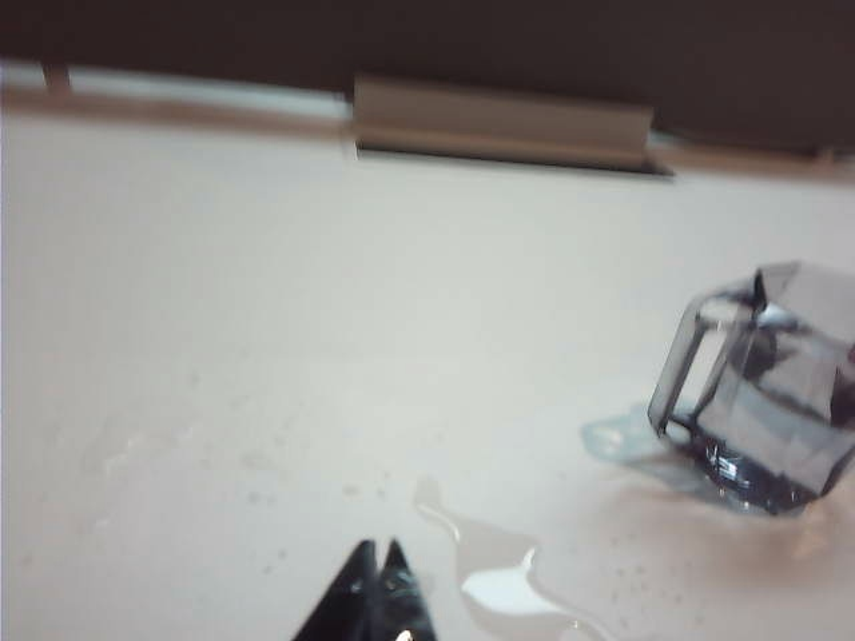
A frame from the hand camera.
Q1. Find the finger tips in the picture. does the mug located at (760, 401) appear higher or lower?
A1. higher

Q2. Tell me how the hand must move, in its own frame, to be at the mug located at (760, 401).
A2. right by 15.0 centimeters, down by 8.2 centimeters, forward by 15.6 centimeters

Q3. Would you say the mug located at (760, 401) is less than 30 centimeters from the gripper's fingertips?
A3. yes

